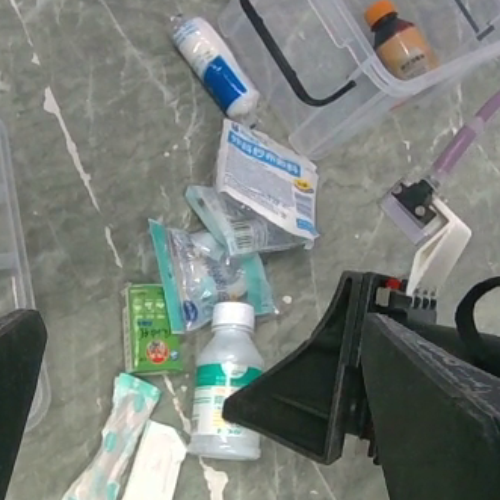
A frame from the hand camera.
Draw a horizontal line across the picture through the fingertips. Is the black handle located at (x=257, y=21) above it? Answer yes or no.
Yes.
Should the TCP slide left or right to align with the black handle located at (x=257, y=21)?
That's right.
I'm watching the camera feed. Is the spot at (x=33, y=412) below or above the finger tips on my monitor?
The spot at (x=33, y=412) appears below the finger tips in the photo.
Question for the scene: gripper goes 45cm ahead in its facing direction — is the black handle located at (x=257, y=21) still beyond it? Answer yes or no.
No.
